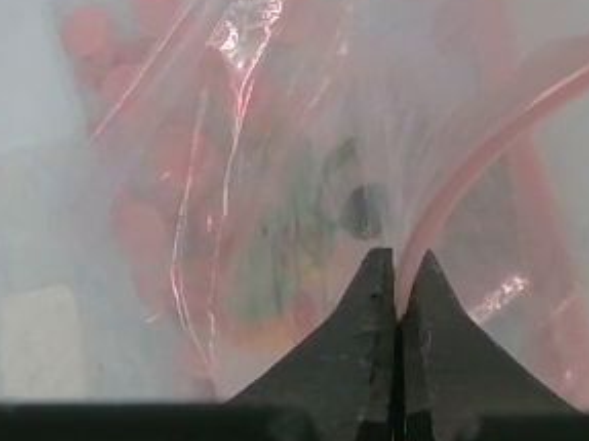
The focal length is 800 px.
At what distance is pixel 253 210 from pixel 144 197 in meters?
0.05

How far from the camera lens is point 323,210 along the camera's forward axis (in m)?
0.35

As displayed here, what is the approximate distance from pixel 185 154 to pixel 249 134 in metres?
0.03

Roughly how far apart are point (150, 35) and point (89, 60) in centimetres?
3.2

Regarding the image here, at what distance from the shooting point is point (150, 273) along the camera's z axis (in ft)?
1.21

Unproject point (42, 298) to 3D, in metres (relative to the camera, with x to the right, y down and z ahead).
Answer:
(-0.111, 0.034, 0.381)

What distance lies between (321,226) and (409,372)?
0.25 m

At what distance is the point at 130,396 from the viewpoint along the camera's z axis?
1.177 ft

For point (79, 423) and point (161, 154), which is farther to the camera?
point (161, 154)

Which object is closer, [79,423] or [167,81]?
[79,423]

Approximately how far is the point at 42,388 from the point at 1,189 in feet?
0.31

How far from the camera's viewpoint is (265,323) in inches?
13.72

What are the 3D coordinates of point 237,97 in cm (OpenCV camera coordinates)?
(-2.5, -5.8, 37.3)

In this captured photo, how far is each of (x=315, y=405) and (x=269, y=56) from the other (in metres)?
0.31

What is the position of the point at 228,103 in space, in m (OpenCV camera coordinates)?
(-0.029, -0.055, 0.374)

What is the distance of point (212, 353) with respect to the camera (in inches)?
13.90

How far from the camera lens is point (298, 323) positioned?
13.46 inches

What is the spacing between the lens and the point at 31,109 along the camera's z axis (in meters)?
0.40

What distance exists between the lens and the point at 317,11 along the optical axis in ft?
1.20

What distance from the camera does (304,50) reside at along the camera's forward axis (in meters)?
0.36
